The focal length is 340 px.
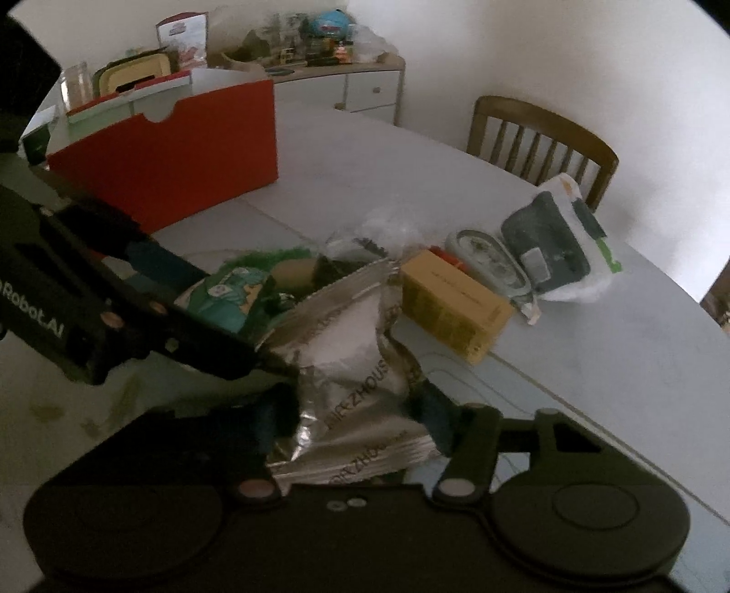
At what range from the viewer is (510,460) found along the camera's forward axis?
150 millimetres

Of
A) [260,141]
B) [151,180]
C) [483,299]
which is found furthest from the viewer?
[260,141]

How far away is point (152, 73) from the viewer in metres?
0.511

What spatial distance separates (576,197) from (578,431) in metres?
0.225

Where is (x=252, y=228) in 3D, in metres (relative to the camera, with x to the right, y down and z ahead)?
(-0.085, -0.068, 0.264)

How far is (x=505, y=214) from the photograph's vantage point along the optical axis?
31.1 centimetres

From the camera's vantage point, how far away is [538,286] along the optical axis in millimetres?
219

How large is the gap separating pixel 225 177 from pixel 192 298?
7.01 inches

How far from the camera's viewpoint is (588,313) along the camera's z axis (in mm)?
227

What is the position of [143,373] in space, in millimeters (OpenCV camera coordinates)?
(-123, 36, 166)

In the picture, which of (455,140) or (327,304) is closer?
(327,304)

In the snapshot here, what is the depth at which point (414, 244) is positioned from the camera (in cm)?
23.6

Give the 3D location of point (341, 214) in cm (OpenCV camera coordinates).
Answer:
(-1.4, -8.3, 28.4)

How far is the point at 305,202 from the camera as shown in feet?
0.967

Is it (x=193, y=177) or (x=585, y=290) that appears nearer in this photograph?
(x=585, y=290)

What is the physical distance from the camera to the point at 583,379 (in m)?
0.185

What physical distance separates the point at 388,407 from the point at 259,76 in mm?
306

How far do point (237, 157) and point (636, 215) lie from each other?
108.0 cm

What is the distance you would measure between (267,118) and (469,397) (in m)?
0.275

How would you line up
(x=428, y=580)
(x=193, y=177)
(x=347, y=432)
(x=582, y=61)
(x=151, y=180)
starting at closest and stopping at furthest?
1. (x=428, y=580)
2. (x=347, y=432)
3. (x=151, y=180)
4. (x=193, y=177)
5. (x=582, y=61)

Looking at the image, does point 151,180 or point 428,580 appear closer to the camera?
point 428,580

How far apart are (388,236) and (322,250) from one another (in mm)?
49

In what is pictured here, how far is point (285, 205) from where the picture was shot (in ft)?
0.949
